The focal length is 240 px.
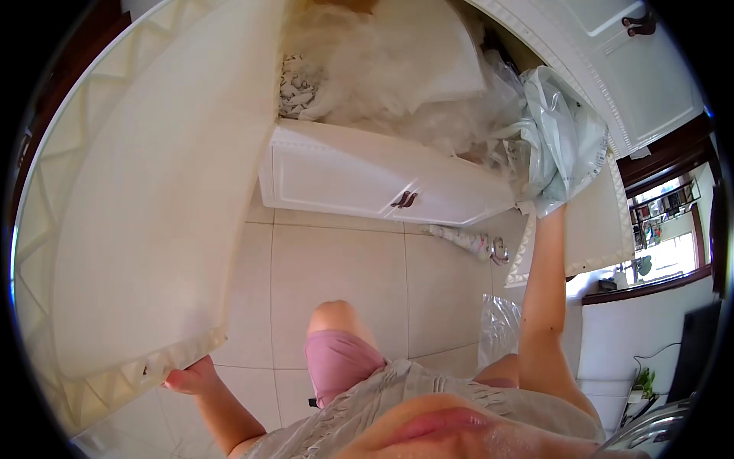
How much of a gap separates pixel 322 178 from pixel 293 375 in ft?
2.146

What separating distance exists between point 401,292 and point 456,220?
36.9 centimetres

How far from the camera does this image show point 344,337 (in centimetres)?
43.2

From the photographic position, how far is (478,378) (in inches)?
23.22

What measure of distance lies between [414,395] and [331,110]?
0.524 metres

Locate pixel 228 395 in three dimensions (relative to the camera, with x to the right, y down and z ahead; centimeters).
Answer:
(-19.4, 21.6, 22.6)

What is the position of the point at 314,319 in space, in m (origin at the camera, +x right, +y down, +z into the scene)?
(-0.113, 0.167, 0.454)

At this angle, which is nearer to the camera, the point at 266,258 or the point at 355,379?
the point at 355,379

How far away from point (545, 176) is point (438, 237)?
25.45 inches

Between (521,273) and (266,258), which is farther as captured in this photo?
(266,258)

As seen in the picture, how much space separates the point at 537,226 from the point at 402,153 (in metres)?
0.322

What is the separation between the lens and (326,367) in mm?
417

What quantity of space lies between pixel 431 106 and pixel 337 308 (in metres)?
0.439

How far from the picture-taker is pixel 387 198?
0.711 m

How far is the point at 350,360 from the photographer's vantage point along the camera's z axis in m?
0.420

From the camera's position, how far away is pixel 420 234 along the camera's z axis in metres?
0.929

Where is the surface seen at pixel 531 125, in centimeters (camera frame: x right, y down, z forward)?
(27.3, -19.0, 29.4)

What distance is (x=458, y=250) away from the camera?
1003 mm

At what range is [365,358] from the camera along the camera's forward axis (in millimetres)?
438

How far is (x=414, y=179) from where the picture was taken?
0.609 m
